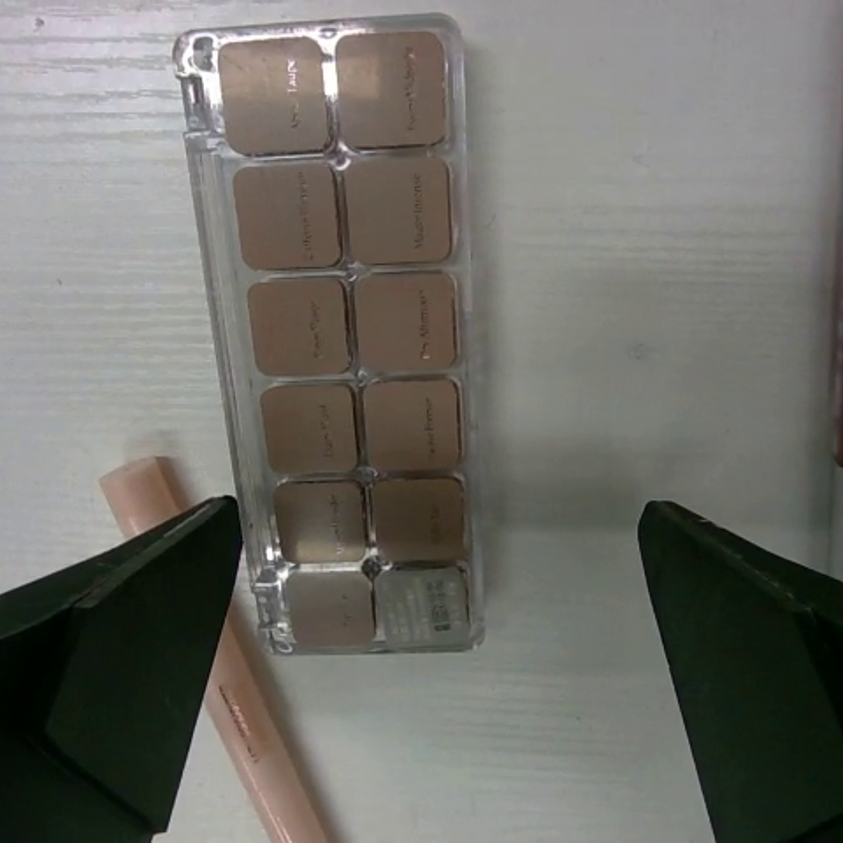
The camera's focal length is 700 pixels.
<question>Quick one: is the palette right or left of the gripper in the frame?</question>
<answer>Left</answer>
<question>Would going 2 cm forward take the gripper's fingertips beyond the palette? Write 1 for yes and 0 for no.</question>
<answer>0</answer>
